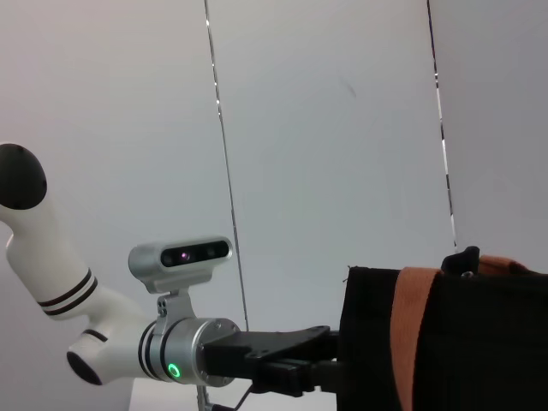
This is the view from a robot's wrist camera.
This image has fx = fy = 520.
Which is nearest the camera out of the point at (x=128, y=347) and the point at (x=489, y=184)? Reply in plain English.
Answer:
Of the point at (x=489, y=184) and the point at (x=128, y=347), the one nearer the lens is the point at (x=128, y=347).
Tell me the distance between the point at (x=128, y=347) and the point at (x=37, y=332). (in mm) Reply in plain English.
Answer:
The point at (x=37, y=332) lies at a distance from the point at (x=128, y=347) of about 349mm.
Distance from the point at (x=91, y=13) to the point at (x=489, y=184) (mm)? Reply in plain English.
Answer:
The direct distance between the point at (x=489, y=184) and the point at (x=91, y=13) works out to 676mm.
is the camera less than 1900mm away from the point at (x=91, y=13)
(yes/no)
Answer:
yes
